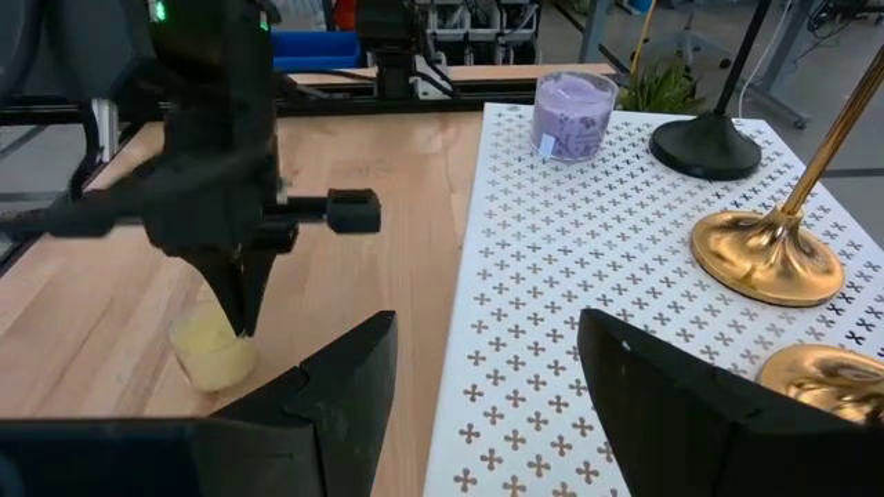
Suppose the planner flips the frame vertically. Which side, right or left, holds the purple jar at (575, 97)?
Right.
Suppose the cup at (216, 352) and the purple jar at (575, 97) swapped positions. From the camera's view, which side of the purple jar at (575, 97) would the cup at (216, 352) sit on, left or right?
Right.
